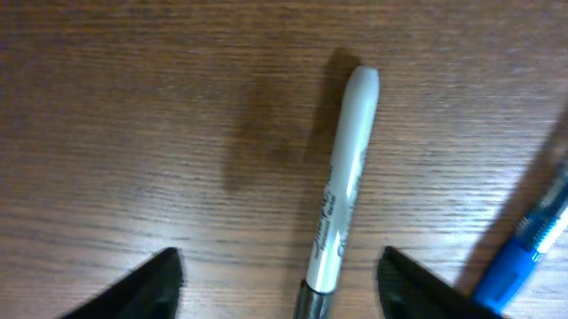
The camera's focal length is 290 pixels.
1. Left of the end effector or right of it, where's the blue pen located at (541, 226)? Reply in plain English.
The blue pen is positioned to the gripper's right.
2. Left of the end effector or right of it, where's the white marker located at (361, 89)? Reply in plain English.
The white marker is positioned to the gripper's right.
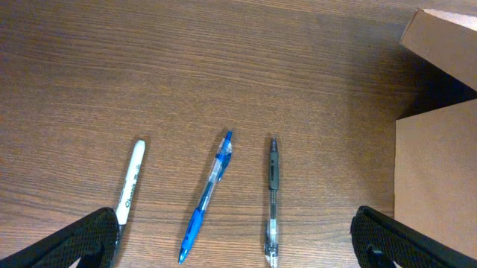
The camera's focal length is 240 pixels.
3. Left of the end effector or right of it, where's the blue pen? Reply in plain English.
The blue pen is positioned to the gripper's left.
